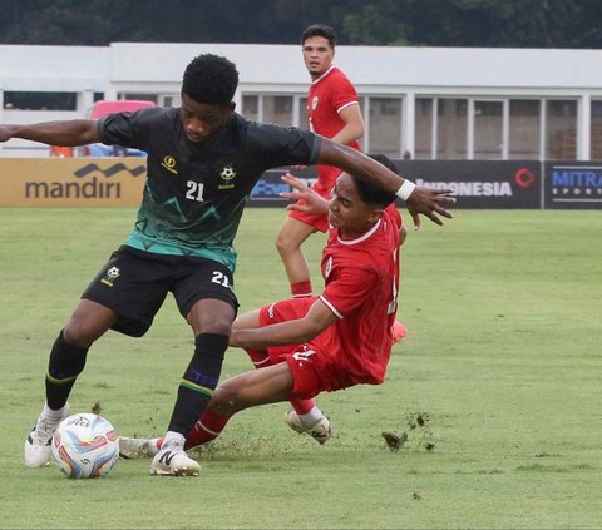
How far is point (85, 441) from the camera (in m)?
8.10
